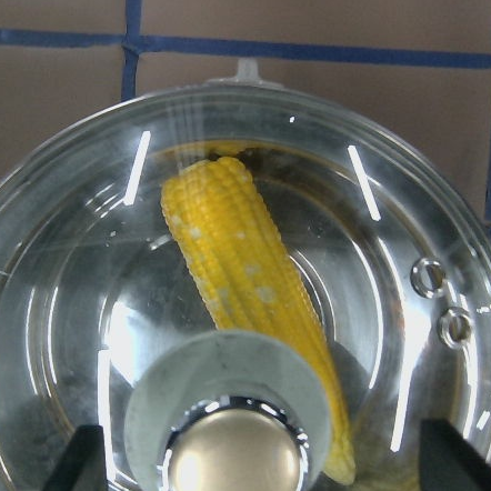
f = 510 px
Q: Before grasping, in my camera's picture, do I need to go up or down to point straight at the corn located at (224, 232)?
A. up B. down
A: A.
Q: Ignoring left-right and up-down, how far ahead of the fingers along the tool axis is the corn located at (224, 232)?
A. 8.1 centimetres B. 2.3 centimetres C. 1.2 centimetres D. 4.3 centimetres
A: A.
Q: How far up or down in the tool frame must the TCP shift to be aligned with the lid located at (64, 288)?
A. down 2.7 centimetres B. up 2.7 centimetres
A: B.
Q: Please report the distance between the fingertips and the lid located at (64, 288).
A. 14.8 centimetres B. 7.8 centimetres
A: A.
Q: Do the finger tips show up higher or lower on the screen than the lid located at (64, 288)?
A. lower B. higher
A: A.
